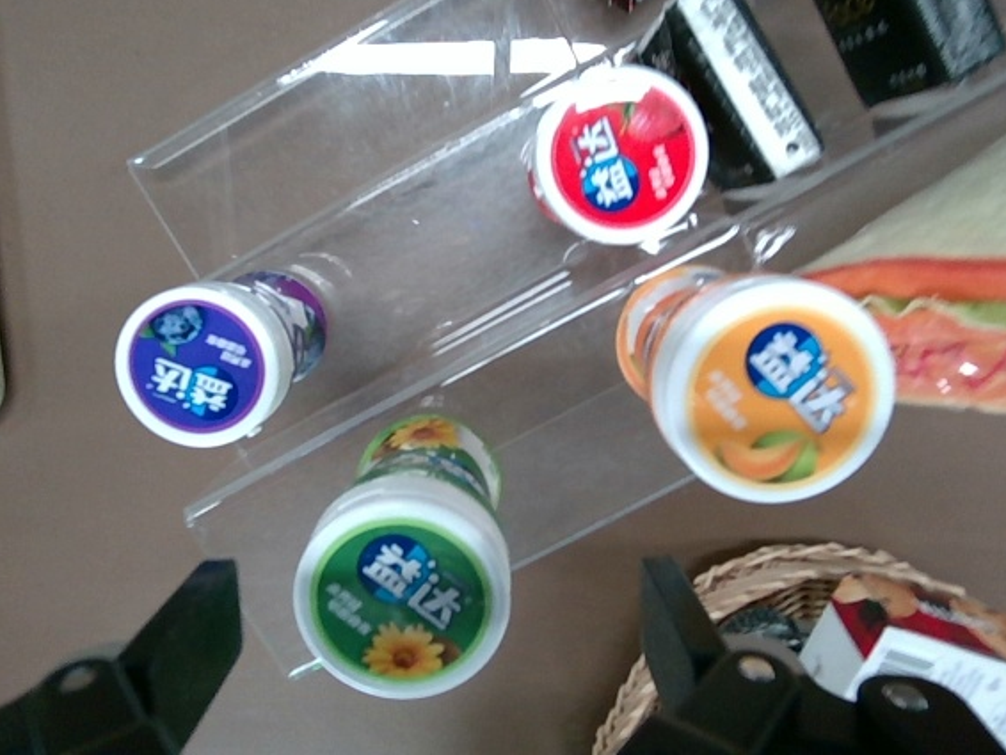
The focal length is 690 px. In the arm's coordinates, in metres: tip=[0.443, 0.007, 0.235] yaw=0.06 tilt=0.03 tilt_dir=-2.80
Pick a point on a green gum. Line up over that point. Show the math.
Green gum: pixel (406, 567)
Where the gripper would land: (452, 536)
Error right in the image ≈ -0.011 m
Error up in the image ≈ -0.007 m
Image right, in the arm's axes = (cos(yaw), sin(yaw)) = (cos(0.06), sin(0.06)) = (0.998, 0.060)
Image up, in the arm's axes = (-sin(yaw), cos(yaw)) = (-0.060, 0.998)
Move = error right × image right + error up × image up = -0.011 × (0.998, 0.060) + (-0.007) × (-0.060, 0.998) = (-0.011, -0.008) m
New position = tip + move = (0.443, 0.007) + (-0.011, -0.008) = (0.432, -0.001) m
Distance to move = √((-0.011)² + (-0.008)²) = 0.014 m
Lined up to begin with (within 0.02 m)? 0.014 < 0.02, so yes
